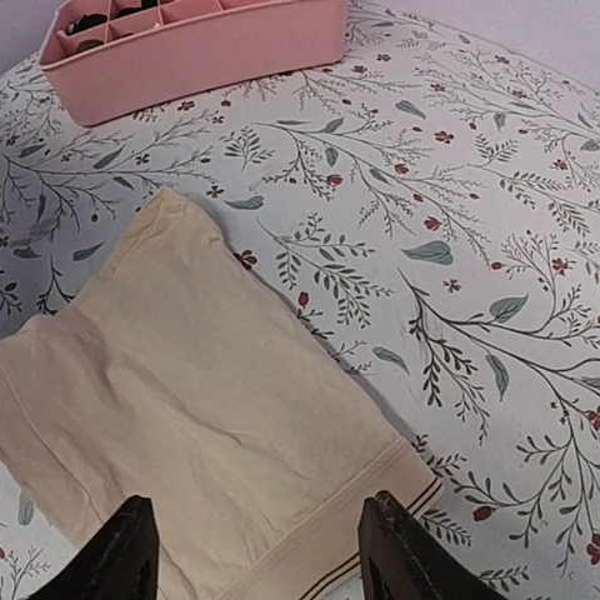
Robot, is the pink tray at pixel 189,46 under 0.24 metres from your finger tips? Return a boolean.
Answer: False
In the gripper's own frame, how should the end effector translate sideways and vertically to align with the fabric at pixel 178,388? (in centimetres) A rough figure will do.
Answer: Left 4 centimetres, down 6 centimetres.
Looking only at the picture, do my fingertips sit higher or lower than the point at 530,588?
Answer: Higher.
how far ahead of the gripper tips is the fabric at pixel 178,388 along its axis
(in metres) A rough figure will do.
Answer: 0.12 metres.
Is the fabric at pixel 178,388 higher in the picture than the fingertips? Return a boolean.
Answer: True.
